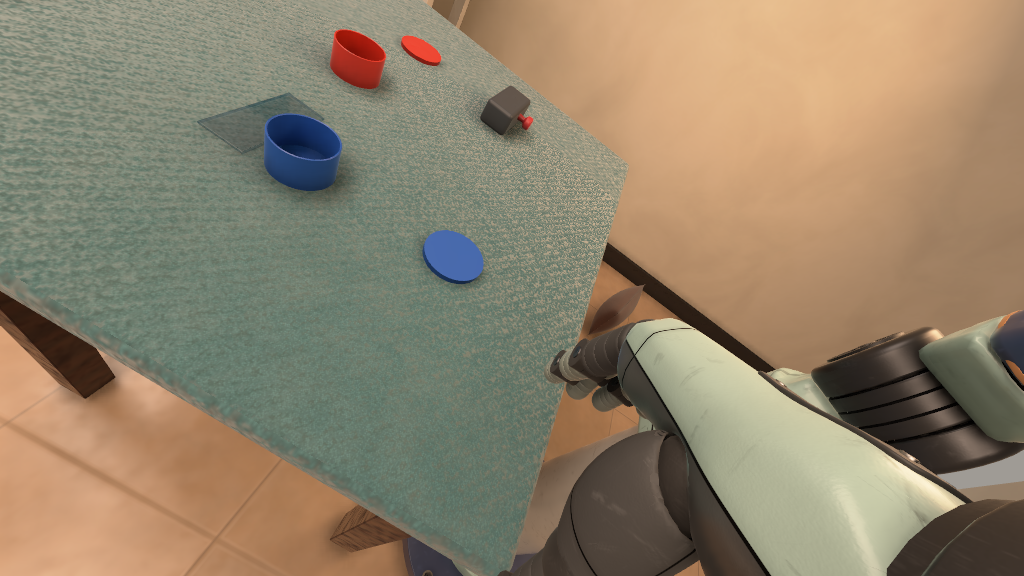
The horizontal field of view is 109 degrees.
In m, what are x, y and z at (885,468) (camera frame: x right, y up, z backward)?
(0.061, -0.030, -0.061)

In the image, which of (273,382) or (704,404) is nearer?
(704,404)

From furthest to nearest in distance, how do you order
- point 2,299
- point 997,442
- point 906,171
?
point 906,171 > point 2,299 > point 997,442

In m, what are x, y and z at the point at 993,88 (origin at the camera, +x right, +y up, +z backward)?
(1.552, 0.643, -1.196)

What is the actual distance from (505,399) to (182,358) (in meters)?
0.301

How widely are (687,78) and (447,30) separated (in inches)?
39.88

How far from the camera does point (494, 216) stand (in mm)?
610

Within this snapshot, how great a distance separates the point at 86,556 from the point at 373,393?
2.683 feet

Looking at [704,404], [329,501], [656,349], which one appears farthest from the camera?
[329,501]

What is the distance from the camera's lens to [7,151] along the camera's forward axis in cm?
32.4

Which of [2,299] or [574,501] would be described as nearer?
[574,501]

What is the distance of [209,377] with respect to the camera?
30.6cm

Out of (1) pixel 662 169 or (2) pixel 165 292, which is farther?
(1) pixel 662 169

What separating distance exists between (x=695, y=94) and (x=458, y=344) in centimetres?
154.9

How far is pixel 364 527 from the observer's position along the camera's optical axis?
61.1 cm

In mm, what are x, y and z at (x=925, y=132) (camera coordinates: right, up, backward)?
(1466, 551, -1316)

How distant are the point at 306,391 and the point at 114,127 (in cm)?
34.5

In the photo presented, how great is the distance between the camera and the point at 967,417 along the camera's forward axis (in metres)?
0.325

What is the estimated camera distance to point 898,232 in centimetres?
153.2

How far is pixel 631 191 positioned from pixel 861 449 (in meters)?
1.883

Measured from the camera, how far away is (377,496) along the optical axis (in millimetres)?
320

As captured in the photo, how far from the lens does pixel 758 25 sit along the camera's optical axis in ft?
4.238

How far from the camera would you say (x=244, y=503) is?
823 millimetres
